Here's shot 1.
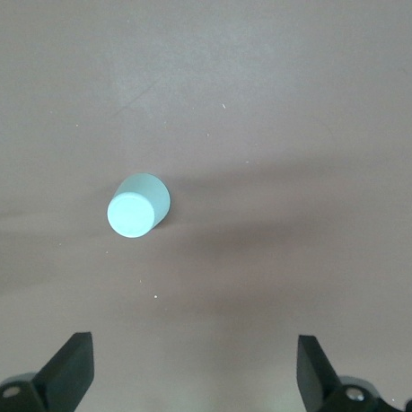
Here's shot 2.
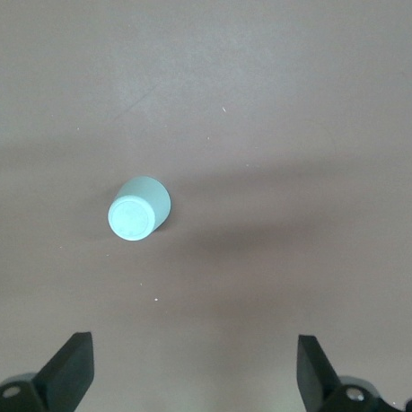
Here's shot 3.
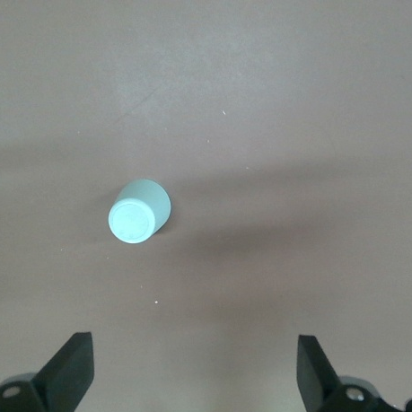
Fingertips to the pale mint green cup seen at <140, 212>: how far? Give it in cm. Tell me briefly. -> 26.8 centimeters, roughly.
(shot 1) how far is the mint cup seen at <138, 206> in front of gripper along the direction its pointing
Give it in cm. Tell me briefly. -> 25.2 centimeters more.
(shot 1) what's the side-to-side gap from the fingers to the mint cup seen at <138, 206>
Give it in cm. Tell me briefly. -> Estimate: 8.4 centimeters left.
